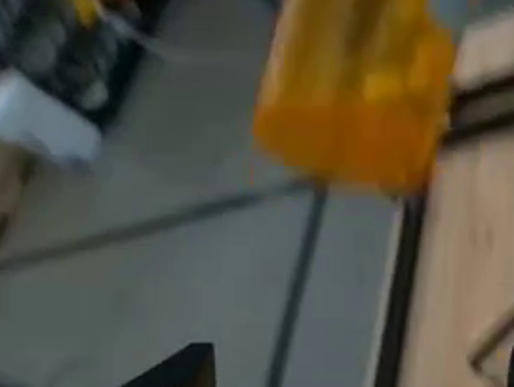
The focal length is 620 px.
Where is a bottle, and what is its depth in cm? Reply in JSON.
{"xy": [358, 46], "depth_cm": 11.2}
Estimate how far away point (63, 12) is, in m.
3.977
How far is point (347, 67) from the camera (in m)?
0.112
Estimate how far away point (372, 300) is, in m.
1.892
